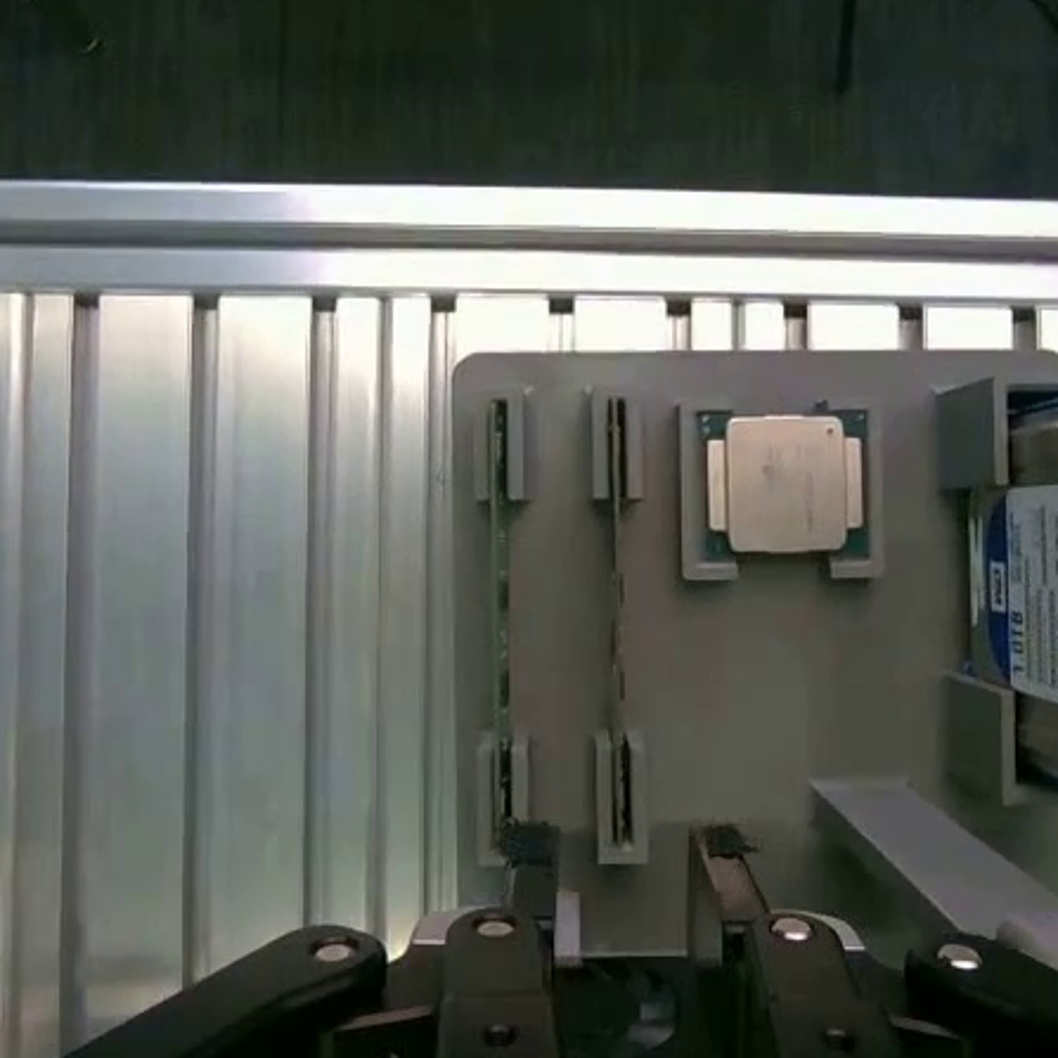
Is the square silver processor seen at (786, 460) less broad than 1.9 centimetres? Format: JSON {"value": false}
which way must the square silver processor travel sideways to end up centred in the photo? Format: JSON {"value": "left"}
